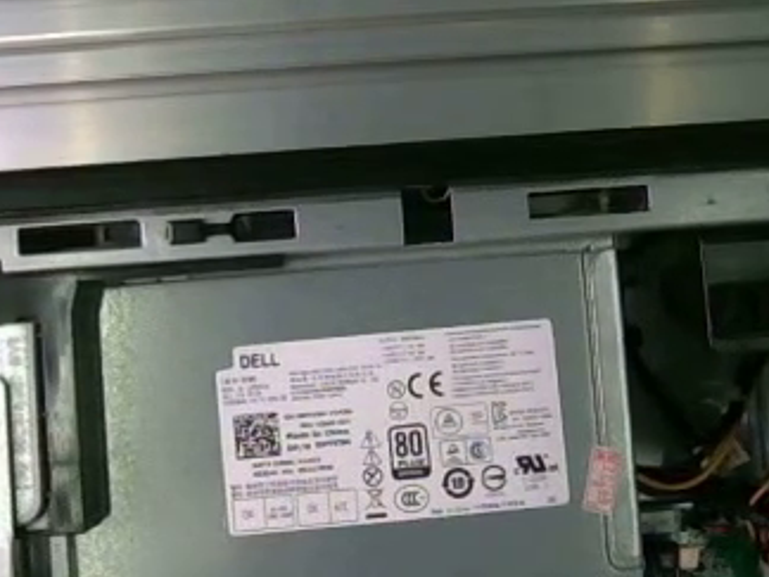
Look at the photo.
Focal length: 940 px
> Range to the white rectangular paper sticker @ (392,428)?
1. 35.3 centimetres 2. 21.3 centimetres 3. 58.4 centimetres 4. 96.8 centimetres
2
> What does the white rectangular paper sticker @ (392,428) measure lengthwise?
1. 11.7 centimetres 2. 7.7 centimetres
2
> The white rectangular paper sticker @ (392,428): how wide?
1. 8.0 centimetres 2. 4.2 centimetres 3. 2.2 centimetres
2
